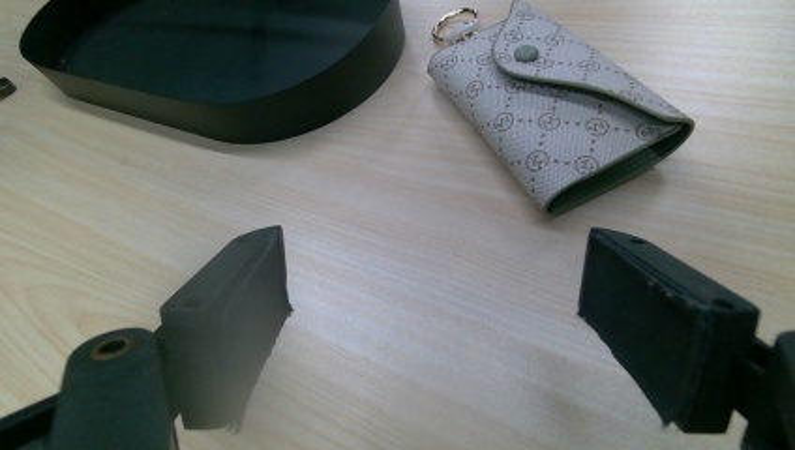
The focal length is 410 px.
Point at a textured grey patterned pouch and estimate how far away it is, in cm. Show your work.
Pixel: (561, 120)
Opposite edges: (493, 149), (604, 57)
Size in pixels = sqrt((604 - 493)^2 + (149 - 57)^2) = 144 px
True size: about 6.0 cm
Distance = focal length * true size / size in pixels = 410 * 6.0 / 144 = 17.1 cm
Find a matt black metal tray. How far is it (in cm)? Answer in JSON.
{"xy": [280, 104], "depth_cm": 19.9}
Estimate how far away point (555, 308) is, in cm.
14.3
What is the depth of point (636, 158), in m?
0.16
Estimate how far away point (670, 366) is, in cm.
7.0
